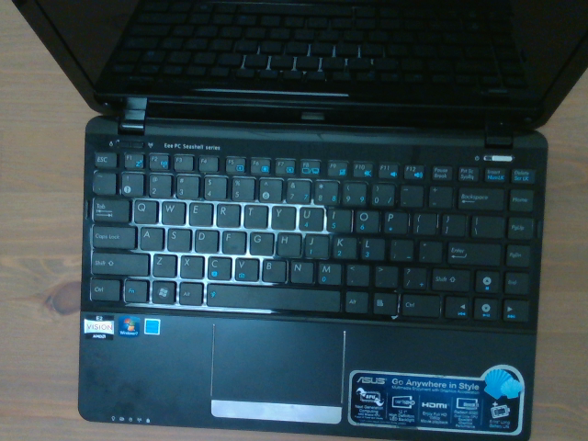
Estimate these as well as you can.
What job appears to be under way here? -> No task is clearly under way; the laptop is just sitting open with nothing touching it.
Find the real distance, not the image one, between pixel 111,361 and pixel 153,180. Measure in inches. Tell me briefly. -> Looks like 4.3 inches.
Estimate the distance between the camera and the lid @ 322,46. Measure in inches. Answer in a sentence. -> It's about 13.2 inches away.
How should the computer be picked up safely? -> Close it, then support the base.
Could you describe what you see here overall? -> An open black laptop sits on a brown wooden surface, seen from above. Its dark, glossy screen reflects the keyboard, and a few stickers are stuck near the touchpad.
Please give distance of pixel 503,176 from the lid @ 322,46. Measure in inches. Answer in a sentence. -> My estimate is 5.2 inches.
